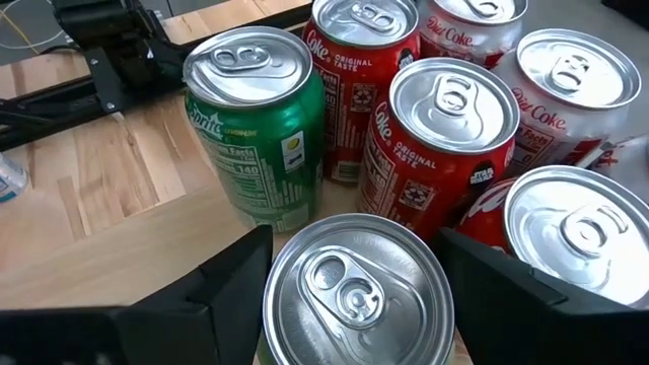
After a horizontal flip of the picture, which one should I tell a viewer is the rightmost, the silver-topped can located at column 355, row 289 or the green Sprite can located at column 255, row 133?
the green Sprite can
On a mirror-reversed display of this view, which side of the silver-topped can located at column 355, row 289 would the green Sprite can located at column 255, row 133 show up on, left or right?
right
If you moved straight from the lens to each object at the same pace, which trip, to the silver-topped can located at column 355, row 289 or the green Sprite can located at column 255, row 133, would be slower?
the green Sprite can
